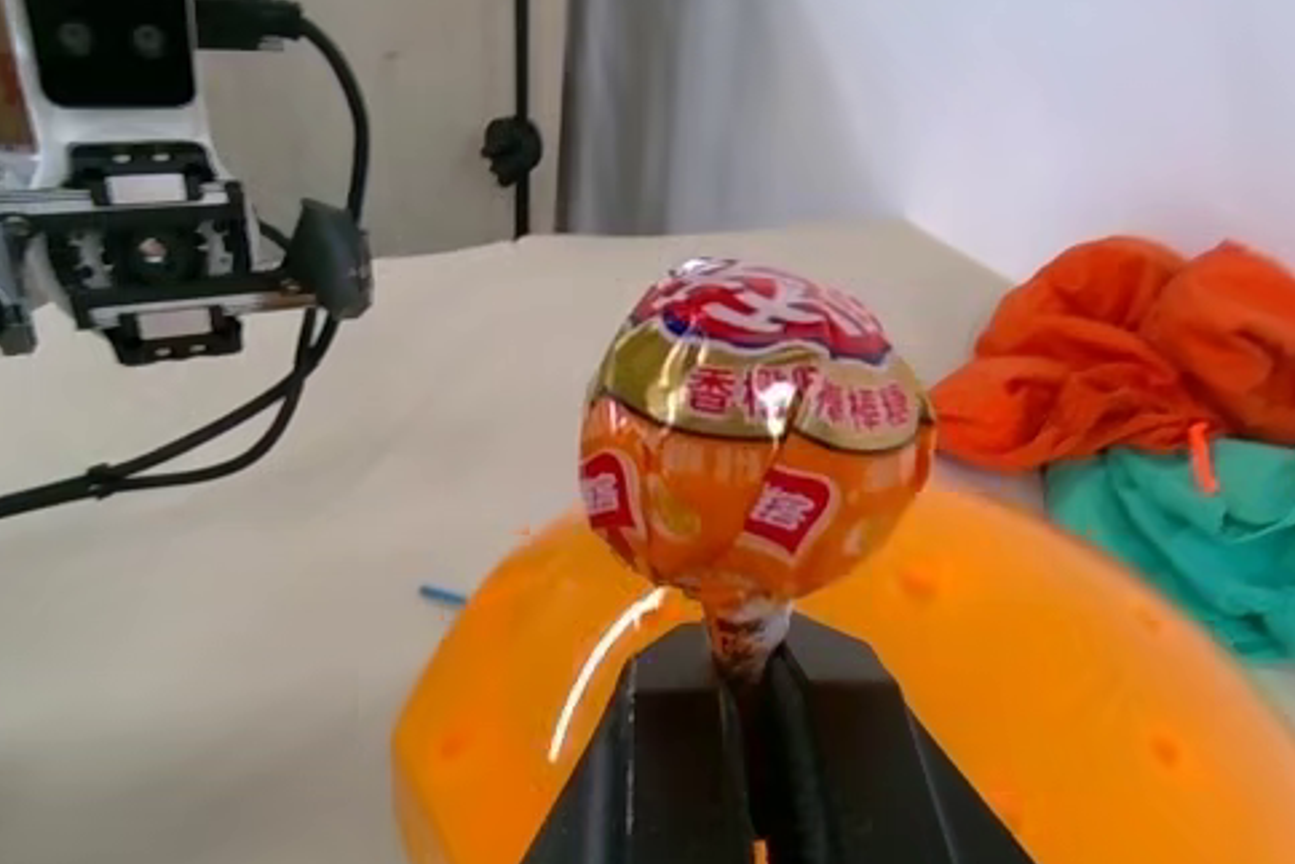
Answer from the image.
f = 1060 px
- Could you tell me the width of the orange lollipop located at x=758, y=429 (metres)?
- 0.025 m.
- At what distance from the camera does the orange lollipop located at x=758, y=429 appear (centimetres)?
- 7.4 cm.
